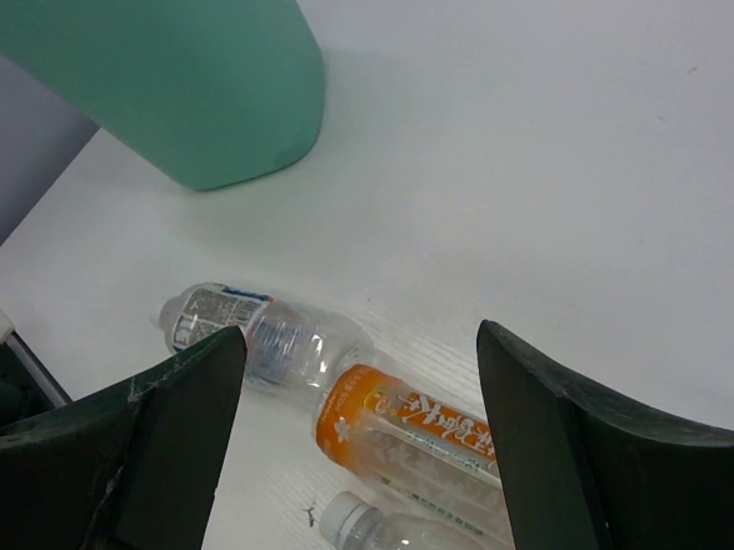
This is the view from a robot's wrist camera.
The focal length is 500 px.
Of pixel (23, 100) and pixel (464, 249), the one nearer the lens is pixel (464, 249).
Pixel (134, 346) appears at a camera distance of 47.0 cm.
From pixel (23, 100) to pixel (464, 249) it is 59.8 cm.
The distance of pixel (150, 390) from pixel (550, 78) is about 43.0 cm.
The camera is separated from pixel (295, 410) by 37.6 cm.
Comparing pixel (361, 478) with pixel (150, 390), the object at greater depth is pixel (361, 478).
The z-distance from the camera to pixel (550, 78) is 42.2 cm.
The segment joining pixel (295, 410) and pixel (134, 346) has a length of 19.4 cm.
